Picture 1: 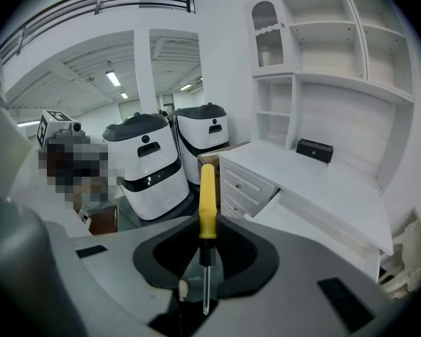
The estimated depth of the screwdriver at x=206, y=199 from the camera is 12.6 centimetres.
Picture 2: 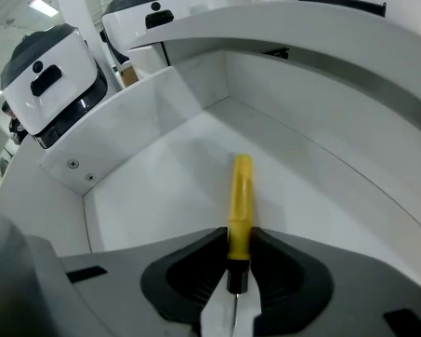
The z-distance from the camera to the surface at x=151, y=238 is 11.3 centimetres.
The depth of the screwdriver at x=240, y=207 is 11.4 centimetres.
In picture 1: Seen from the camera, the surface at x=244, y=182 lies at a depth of 55.0 centimetres.
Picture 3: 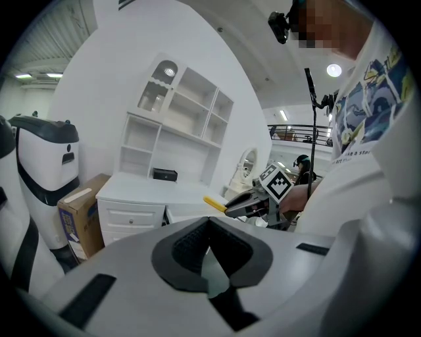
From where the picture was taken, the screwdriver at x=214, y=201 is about 26.8 centimetres away.
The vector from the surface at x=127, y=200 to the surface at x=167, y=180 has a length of 51.8 centimetres.
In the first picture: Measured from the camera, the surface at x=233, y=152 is 67.5 centimetres away.
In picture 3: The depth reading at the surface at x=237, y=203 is 28.5 centimetres.
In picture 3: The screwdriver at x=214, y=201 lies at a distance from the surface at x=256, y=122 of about 193.8 centimetres.
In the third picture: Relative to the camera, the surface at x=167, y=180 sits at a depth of 92.2 centimetres.
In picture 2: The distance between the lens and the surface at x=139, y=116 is 16.4 centimetres.
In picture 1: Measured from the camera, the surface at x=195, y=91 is 374.4 centimetres away.
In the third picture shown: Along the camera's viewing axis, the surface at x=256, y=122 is 169.2 centimetres out.
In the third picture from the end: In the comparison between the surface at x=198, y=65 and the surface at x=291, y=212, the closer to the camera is the surface at x=291, y=212.
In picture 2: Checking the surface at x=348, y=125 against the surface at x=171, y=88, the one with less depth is the surface at x=348, y=125.
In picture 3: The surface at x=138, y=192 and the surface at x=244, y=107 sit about 175.7 centimetres from each other.
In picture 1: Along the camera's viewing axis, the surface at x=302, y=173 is 41.7 centimetres out.
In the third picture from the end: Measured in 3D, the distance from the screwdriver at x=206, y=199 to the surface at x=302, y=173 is 52.7 centimetres.
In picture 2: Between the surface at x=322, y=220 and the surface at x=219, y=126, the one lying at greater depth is the surface at x=219, y=126.
